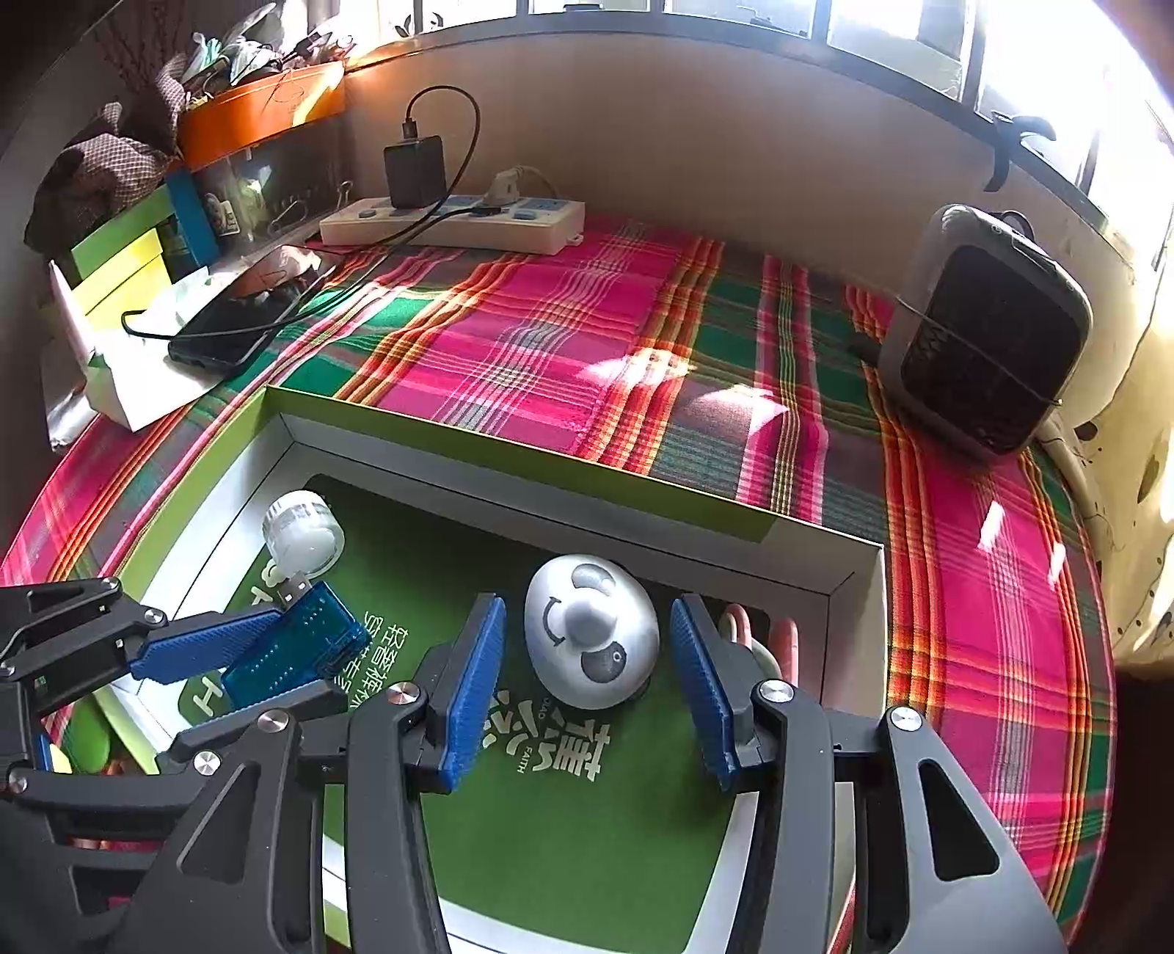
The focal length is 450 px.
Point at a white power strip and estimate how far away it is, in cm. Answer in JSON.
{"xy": [536, 227], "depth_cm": 29.1}
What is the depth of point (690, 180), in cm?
32.7
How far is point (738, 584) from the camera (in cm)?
14.4
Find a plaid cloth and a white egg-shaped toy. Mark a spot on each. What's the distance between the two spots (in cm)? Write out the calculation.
Plaid cloth: at (695, 362), depth ≈ 22.7 cm
White egg-shaped toy: at (593, 634), depth ≈ 11.4 cm
Difference across the image ≈ 11.9 cm
Depth difference = 22.7 - 11.4 = 11.3 cm
Total distance = √(difference across the image² + depth difference²) = √(11.9² + 11.3²) = 16.4 cm
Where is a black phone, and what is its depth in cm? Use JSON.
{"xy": [266, 296], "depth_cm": 24.7}
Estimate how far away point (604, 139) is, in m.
0.33
